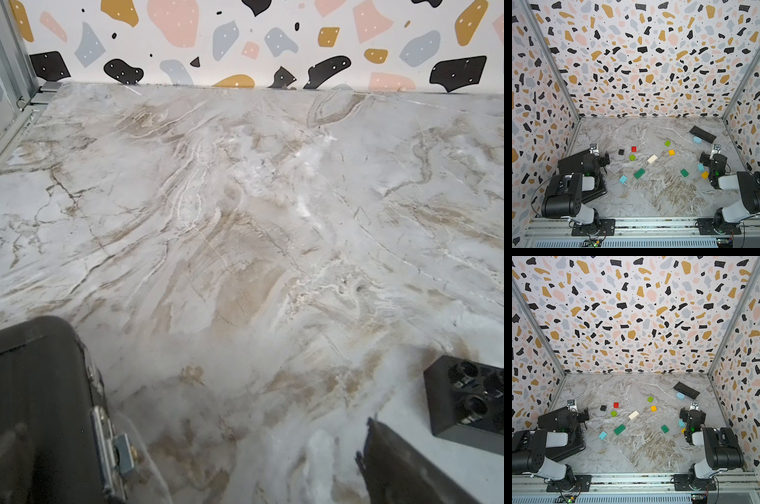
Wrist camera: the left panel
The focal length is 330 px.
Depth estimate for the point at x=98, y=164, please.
28.7 cm.
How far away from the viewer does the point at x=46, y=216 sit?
Roughly 23.9 cm from the viewpoint.
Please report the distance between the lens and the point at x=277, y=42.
Estimated at 40.2 cm.
